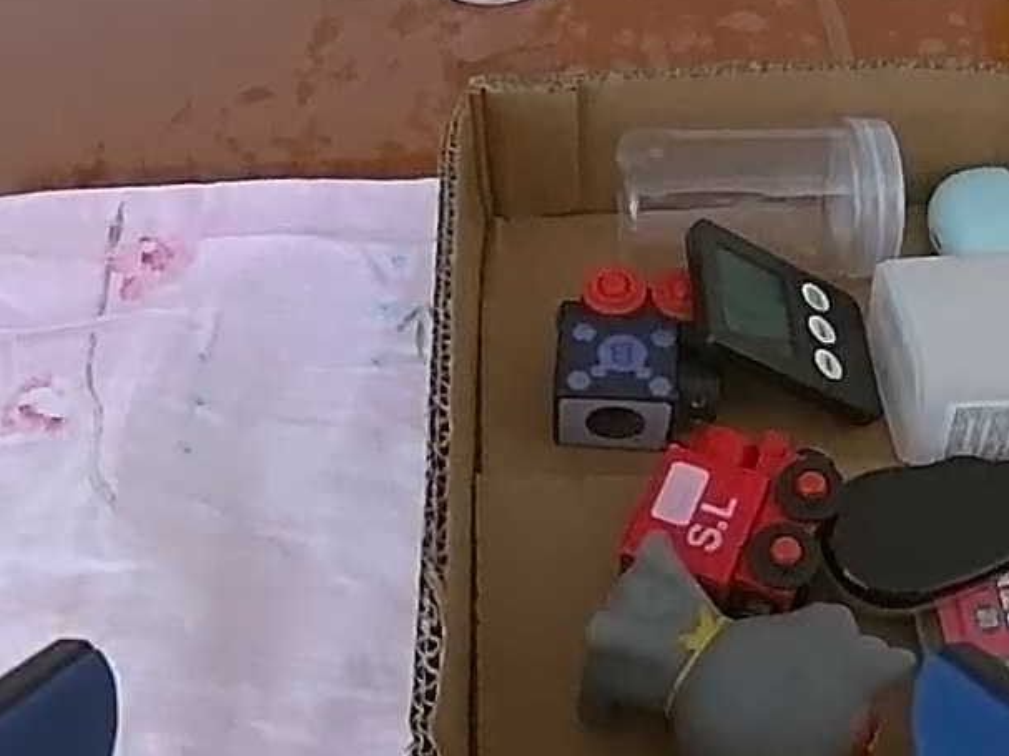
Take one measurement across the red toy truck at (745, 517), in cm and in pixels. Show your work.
True size ≈ 4.7 cm
Endpoints: (652, 478), (819, 549)
Size in pixels = sqrt((819 - 652)^2 + (549 - 478)^2) = 181 px
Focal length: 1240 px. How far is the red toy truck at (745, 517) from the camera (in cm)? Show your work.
Distance from the camera = focal length * true size / size in pixels = 1240 * 4.7 / 181 = 32.2 cm
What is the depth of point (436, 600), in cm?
27.1
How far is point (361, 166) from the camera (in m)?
0.481
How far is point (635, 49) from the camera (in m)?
0.522
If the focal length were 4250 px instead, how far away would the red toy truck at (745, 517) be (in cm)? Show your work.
Distance from the camera = focal length * true size / size in pixels = 4250 * 4.7 / 181 = 110.4 cm
